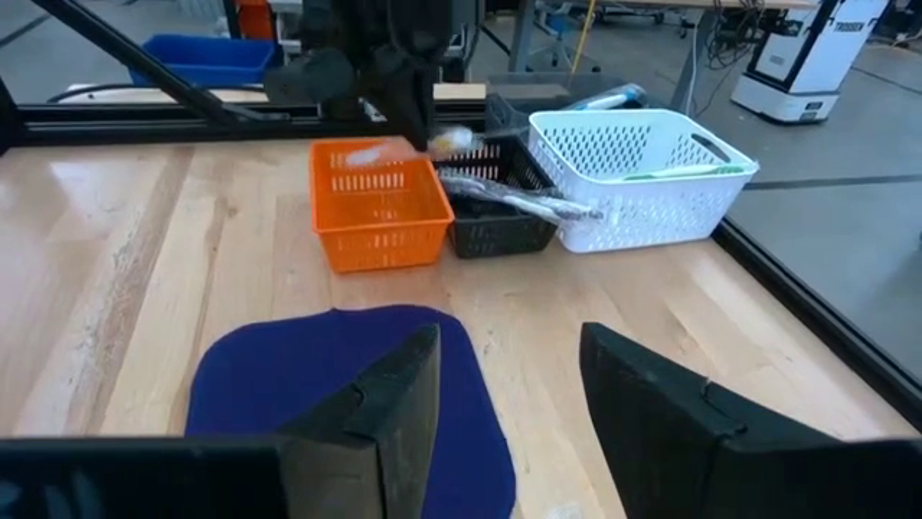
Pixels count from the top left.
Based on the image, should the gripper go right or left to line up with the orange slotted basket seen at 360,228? left
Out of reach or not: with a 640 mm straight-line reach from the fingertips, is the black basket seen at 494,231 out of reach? no
